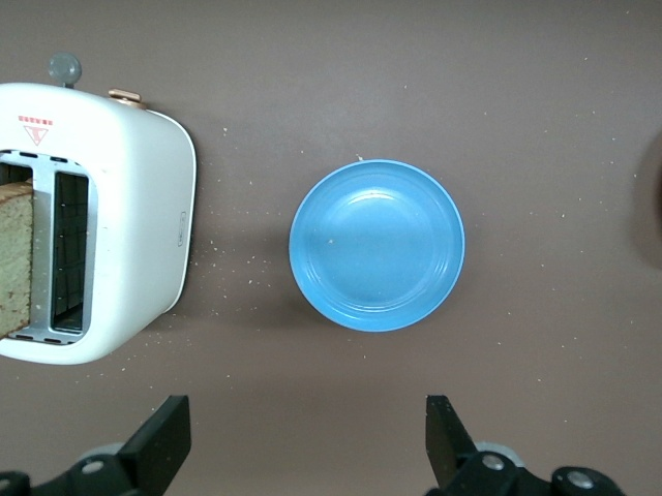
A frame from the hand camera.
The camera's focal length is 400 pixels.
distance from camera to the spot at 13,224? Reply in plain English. Approximately 28.7 centimetres.
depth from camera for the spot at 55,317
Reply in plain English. It's about 33.8 centimetres away.
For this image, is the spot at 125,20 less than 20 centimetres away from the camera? No.
